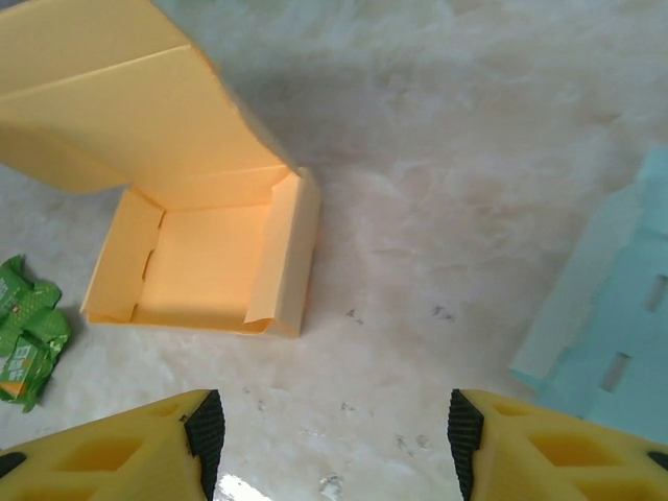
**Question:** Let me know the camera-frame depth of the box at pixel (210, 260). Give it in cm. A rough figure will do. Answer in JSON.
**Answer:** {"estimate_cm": 31}

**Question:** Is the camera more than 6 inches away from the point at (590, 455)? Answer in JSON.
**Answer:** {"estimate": false}

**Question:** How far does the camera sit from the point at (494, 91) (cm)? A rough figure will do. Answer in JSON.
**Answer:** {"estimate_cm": 28}

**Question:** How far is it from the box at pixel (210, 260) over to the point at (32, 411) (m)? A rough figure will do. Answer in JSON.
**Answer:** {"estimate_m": 0.19}

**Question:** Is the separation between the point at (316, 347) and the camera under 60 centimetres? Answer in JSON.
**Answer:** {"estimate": true}

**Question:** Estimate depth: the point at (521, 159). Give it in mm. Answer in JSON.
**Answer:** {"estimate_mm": 254}

